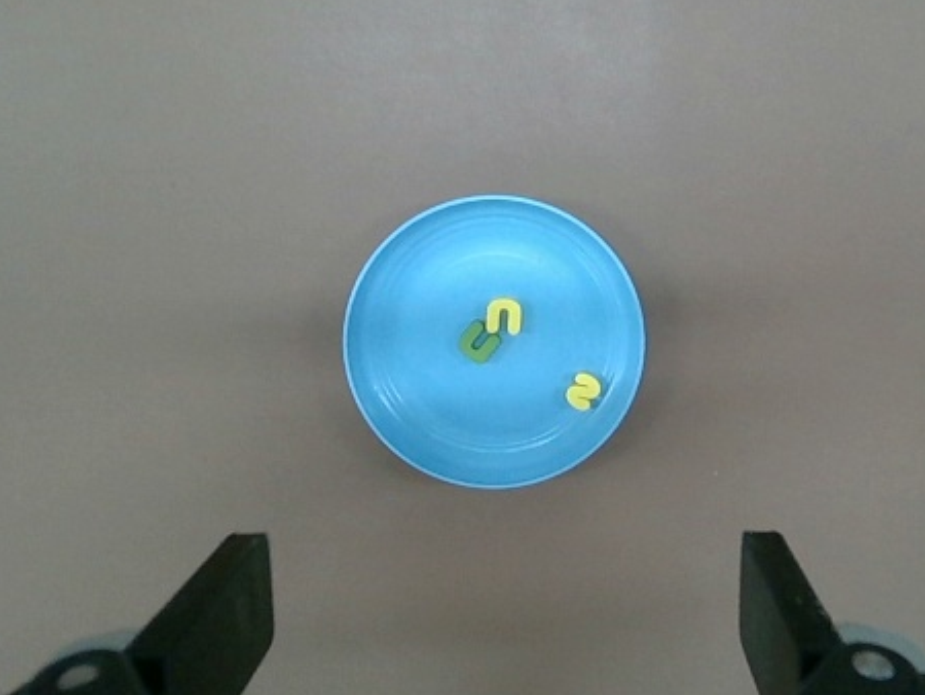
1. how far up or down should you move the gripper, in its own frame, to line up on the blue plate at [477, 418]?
0.089 meters down
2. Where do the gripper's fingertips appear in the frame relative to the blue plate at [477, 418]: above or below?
Below
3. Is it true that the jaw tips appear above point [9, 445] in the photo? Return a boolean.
False
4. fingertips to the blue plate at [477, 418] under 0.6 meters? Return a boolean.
True
